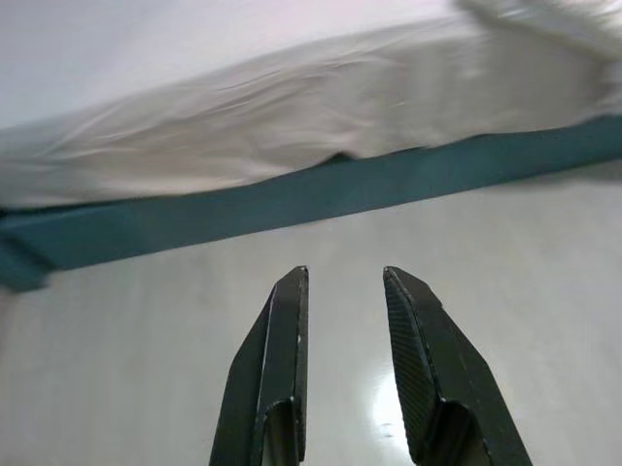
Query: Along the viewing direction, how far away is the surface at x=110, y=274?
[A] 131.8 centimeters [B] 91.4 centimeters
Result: [B] 91.4 centimeters
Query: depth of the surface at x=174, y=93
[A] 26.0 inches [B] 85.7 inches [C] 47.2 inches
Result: [A] 26.0 inches
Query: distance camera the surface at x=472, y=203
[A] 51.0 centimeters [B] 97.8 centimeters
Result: [B] 97.8 centimeters
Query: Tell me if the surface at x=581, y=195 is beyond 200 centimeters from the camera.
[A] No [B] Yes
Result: [A] No
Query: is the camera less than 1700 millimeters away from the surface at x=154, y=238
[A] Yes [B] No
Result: [A] Yes
